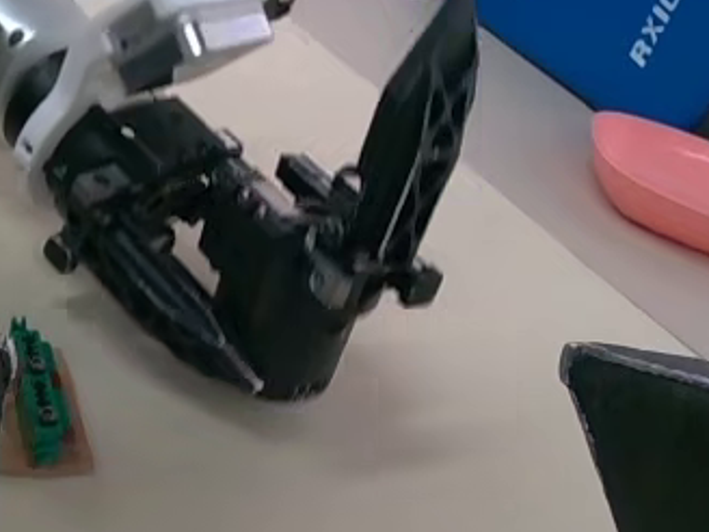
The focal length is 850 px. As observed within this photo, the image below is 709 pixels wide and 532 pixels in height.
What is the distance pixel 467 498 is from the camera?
0.279 m

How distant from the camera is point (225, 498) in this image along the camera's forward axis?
24.2cm

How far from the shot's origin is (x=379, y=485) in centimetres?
26.9

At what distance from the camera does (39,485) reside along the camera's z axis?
0.727ft

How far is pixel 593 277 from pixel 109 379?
27.3 centimetres

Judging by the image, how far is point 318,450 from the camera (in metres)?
0.272

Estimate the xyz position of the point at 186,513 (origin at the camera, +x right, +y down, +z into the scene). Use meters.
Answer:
(-0.046, 0.069, 0.232)

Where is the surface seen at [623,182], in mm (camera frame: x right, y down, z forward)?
(154, -48, 515)

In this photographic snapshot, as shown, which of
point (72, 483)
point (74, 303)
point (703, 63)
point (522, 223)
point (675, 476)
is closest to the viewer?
point (675, 476)

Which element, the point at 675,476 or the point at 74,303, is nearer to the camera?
the point at 675,476

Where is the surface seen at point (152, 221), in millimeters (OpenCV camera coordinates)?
(-66, -15, 276)

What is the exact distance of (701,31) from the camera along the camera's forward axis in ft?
2.041

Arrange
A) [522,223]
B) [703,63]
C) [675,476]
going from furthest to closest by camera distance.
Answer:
[703,63] → [522,223] → [675,476]

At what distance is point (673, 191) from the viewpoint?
0.559m

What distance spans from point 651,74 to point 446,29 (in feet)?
1.588

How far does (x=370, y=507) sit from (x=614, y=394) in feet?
0.571

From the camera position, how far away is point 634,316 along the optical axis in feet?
1.409

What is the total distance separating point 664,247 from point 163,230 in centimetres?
33.8

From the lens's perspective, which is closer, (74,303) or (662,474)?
(662,474)

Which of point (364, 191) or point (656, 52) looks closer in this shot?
point (364, 191)

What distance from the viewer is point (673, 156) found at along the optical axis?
1.918 feet

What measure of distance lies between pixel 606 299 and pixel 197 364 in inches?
9.35

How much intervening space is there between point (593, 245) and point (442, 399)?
7.91 inches
